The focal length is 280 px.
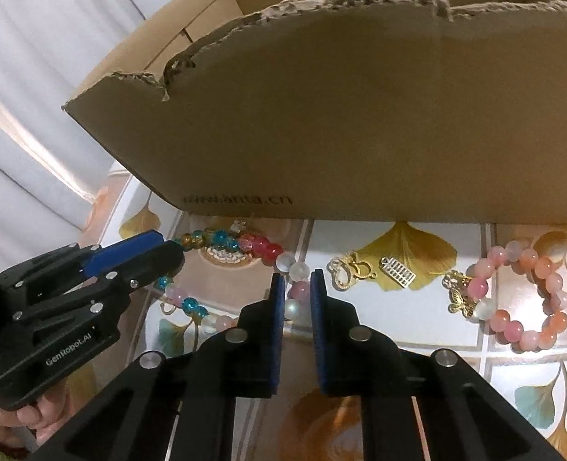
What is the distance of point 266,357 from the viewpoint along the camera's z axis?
0.243 feet

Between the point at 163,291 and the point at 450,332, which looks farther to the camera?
the point at 163,291

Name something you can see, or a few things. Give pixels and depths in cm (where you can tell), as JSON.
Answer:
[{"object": "necklace", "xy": [261, 249]}, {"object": "pink bead bracelet", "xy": [522, 295]}, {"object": "box", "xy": [367, 116], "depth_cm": 7.5}]

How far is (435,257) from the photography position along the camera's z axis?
119mm

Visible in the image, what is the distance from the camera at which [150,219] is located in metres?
0.209

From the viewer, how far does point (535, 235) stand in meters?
0.098

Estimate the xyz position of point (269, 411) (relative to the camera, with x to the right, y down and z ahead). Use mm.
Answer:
(-8, 86, 114)

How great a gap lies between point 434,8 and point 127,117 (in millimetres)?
112

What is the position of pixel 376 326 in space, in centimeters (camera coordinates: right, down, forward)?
(4.1, 4.3, 11.6)

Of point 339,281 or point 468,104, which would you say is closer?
point 468,104

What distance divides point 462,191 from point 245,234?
11.6cm

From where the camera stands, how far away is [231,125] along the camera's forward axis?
3.59 inches

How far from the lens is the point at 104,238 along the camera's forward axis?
0.735 ft

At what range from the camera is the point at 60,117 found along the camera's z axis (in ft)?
2.800

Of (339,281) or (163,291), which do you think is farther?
(163,291)

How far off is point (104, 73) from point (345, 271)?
0.552 feet

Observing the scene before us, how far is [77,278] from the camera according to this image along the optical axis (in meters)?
0.146

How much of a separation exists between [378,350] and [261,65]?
84mm
